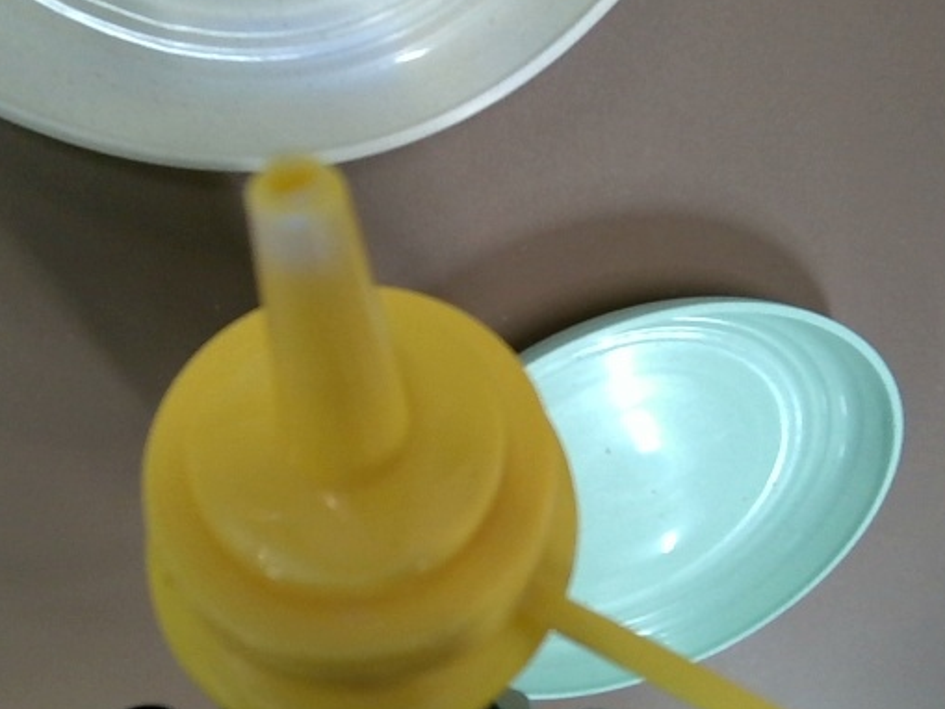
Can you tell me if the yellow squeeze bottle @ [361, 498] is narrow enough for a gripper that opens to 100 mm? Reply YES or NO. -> YES
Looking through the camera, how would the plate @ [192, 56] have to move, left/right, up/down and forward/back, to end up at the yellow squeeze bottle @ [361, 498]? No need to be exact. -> right: 41 mm, down: 87 mm and back: 46 mm
